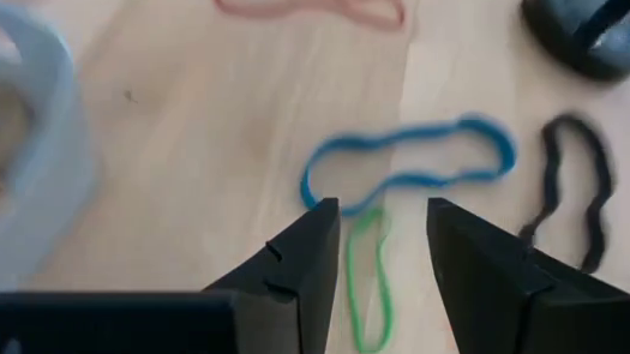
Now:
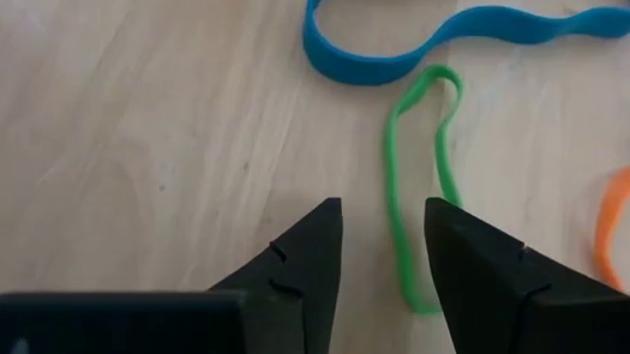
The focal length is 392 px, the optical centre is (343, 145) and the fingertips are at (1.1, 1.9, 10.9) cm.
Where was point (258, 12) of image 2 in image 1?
[274, 174]
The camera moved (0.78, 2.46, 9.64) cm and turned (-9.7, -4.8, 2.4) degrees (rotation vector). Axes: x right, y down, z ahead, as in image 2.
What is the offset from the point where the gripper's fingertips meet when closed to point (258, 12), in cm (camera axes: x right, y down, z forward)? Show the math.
In image 1: (274, 174)
Lens distortion: small
Without the rotation = (274, 174) rotated by (9.7, 4.8, -2.4) degrees = (307, 110)
Parallax in y = 110 - 12 = 98 px
Pixels from centre = 110 - 145 = -35 px
Depth = (focal length * move down - pixels from centre * move ahead) / parallax = (392 * 2.46 - (-35) * 9.64) / 98 = (964.32 - (-337.4)) / 98 = 1301.72 / 98 = 13.3 cm
Right of the camera = (x - centre x) * depth / focal length = (258 - 343) * 13.3 / 392 = -2.9 cm
Down from the camera = (y - centre y) * depth / focal length = (12 - 145) * 13.3 / 392 = -4.5 cm
Offset = (right, down, depth) - fingertips = (-2.9, -4.5, 13.3) - (1.1, 1.9, 10.9) = (-4.0, -6.4, 2.4) cm
Is that point where the fingertips would close? no
